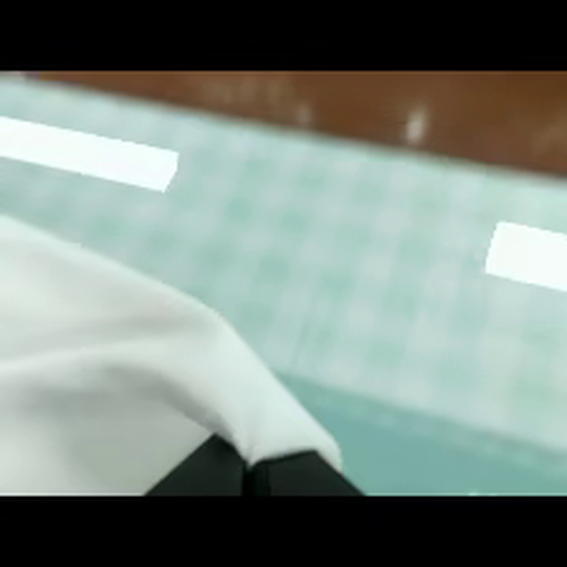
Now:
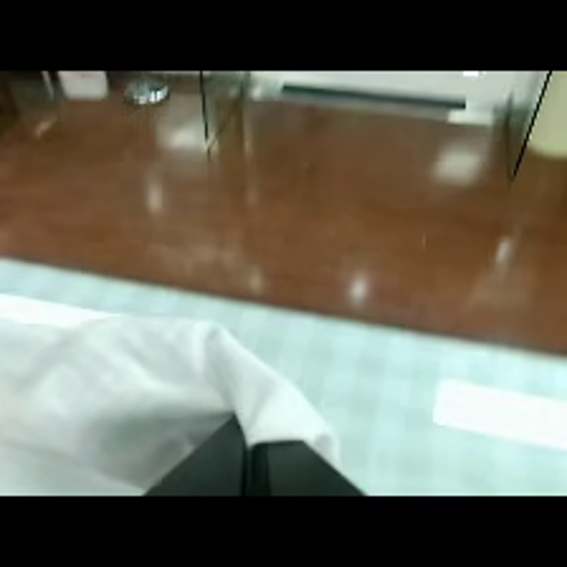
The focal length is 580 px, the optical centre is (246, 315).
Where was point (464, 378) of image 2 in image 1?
[531, 221]
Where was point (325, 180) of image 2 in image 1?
out of view
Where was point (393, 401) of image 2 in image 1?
[443, 246]
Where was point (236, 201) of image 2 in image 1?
out of view
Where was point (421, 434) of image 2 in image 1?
[472, 284]
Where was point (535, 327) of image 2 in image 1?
out of view
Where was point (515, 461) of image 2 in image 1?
out of view
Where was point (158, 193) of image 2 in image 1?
out of view
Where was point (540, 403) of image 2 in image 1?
out of view
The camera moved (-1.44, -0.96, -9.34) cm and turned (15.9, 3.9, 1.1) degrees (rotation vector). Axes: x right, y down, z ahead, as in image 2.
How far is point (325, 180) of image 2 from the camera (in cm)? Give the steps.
Match in image 1: out of view, so can't triangulate
Estimated depth ~ 116.3 cm
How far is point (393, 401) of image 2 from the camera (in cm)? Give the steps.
Match in image 1: (443, 246)
Lens distortion: small
Without the rotation = (443, 246) rotated by (-15.9, -3.9, -1.1) degrees = (401, 405)
Shift in x = 401 - 393 = 8 px, too small to triangulate
Estimated depth ~ 80.3 cm
